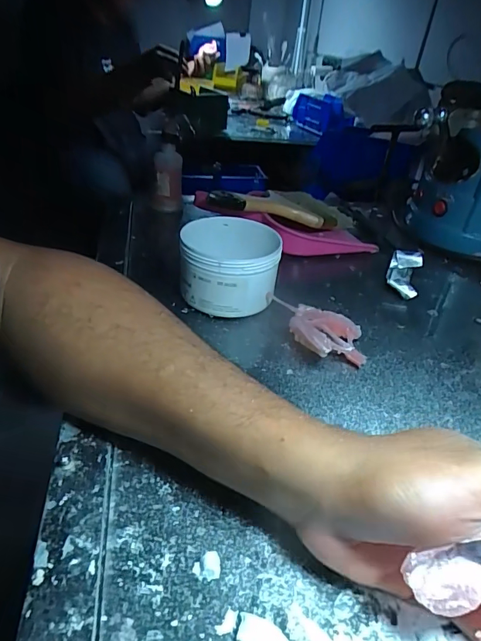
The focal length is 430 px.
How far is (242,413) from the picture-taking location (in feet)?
0.69

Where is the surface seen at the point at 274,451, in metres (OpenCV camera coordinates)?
(0.016, 0.061, 0.202)

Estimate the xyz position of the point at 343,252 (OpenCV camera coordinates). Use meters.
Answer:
(0.125, -0.082, 0.522)

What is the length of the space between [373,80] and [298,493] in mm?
990

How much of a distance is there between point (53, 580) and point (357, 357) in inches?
9.86

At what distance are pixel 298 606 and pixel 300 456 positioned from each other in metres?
0.07

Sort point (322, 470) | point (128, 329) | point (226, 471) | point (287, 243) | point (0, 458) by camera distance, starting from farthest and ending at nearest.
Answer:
point (0, 458)
point (287, 243)
point (128, 329)
point (226, 471)
point (322, 470)

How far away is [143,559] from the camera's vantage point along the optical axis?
213 millimetres

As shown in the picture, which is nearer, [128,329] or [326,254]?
[128,329]

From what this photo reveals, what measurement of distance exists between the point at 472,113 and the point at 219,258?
13.79 inches

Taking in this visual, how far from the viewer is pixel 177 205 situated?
57.9 centimetres

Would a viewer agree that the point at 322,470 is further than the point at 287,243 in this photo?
No

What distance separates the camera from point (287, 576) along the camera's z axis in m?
0.21

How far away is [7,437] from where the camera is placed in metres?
1.08

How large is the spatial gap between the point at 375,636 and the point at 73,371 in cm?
20.2

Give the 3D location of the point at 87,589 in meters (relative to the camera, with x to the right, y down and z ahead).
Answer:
(-0.072, 0.126, 0.202)

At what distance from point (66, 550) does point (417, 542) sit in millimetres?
165

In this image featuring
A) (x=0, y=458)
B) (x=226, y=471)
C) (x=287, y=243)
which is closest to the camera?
(x=226, y=471)

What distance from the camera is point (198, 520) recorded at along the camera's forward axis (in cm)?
23.2

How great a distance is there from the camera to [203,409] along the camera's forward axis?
21.7 cm

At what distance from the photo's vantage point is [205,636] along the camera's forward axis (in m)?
0.19

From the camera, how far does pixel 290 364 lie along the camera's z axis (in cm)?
34.7

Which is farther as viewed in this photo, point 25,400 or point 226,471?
point 25,400
